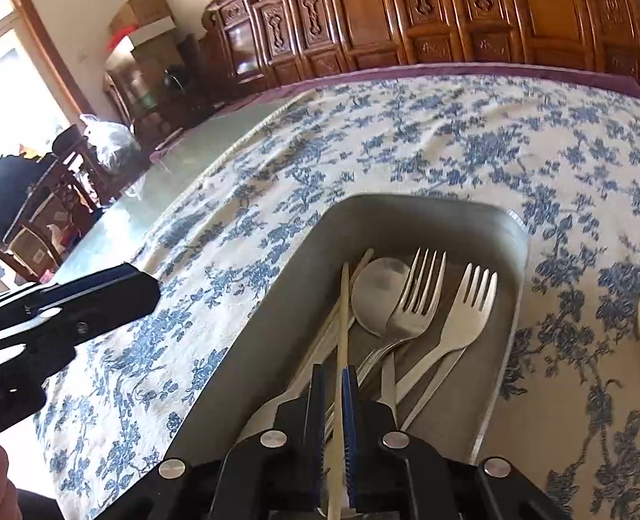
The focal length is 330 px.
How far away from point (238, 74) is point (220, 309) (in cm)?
171.5

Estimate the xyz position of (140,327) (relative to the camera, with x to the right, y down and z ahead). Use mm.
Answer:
(-185, 64, 291)

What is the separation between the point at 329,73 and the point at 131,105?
1.144m

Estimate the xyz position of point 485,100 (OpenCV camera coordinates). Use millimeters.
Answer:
(229, -234, 381)

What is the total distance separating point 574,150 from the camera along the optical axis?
9.82 inches

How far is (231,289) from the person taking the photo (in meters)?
0.272

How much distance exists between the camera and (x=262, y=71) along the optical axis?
1.453m

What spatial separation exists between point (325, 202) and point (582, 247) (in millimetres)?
231

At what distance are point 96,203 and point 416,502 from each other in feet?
5.620

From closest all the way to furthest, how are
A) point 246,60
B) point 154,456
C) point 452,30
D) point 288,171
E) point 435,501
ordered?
point 435,501, point 154,456, point 288,171, point 452,30, point 246,60

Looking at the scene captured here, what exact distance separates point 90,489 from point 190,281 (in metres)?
0.226

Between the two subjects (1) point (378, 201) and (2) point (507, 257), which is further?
(1) point (378, 201)

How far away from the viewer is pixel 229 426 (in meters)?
0.151

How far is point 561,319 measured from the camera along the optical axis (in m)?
0.151

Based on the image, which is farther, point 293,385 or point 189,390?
point 189,390

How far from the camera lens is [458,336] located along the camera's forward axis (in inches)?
6.43

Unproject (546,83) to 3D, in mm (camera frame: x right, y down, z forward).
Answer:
(366, -309, 383)

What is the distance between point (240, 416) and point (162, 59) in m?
2.043

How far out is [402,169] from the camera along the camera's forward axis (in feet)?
0.998

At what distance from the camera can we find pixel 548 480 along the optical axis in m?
0.097

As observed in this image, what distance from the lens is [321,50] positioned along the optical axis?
122.4 centimetres

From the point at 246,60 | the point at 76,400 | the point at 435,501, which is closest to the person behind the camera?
the point at 435,501

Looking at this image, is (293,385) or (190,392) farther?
(190,392)
